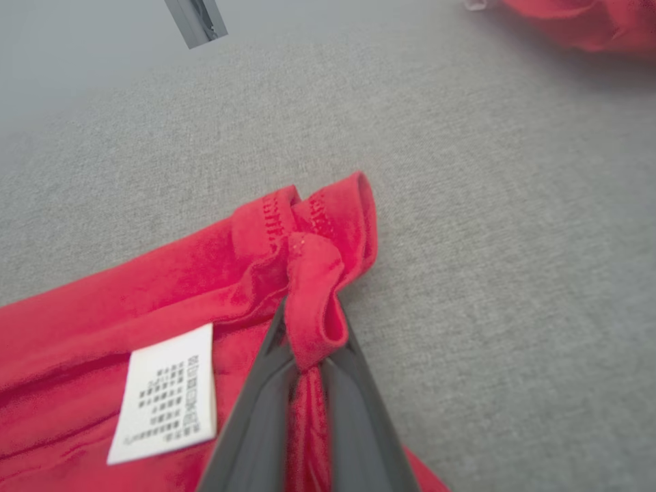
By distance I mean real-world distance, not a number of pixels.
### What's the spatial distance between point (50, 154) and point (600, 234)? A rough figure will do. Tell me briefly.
Straight line: 295 millimeters.

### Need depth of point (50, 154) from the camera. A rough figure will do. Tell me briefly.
Looks like 215 millimeters.

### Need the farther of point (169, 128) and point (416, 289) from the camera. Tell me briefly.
Point (169, 128), I'd say.

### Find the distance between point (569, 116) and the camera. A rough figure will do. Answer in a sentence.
The camera is 139 millimeters from point (569, 116).

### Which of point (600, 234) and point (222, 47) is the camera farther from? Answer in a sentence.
Point (222, 47), it's more distant.

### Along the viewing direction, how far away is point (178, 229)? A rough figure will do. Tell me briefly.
Around 136 millimeters.

